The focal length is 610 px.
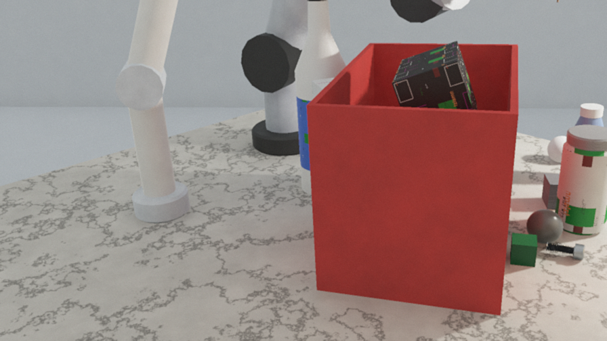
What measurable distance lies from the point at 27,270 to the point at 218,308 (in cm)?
27.4

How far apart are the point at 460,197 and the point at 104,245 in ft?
1.58

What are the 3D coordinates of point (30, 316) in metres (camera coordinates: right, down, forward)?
(-0.305, 0.163, 0.676)

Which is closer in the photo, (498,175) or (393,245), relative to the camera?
(498,175)

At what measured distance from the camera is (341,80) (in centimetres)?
69.9

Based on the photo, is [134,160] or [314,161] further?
[134,160]

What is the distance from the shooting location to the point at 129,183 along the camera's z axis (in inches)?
39.53

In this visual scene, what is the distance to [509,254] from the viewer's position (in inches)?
29.08

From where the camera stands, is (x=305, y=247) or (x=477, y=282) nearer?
(x=477, y=282)

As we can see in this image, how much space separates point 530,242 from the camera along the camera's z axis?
709mm

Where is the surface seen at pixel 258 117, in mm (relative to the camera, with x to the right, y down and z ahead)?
(-96, -113, 1289)

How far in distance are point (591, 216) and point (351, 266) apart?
32.1 cm

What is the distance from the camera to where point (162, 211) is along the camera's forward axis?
2.804 ft

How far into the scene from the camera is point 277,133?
3.556 ft

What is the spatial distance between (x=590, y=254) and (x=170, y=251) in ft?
1.71

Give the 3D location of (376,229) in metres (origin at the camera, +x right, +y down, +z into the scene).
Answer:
(0.076, 0.061, 0.636)

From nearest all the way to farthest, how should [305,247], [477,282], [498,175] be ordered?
[498,175]
[477,282]
[305,247]

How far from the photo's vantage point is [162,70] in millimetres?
833

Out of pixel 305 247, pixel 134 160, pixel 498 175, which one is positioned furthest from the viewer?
pixel 134 160

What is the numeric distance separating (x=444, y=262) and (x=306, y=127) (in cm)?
33.1

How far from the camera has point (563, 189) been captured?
2.505 ft

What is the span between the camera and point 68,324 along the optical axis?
2.160 feet
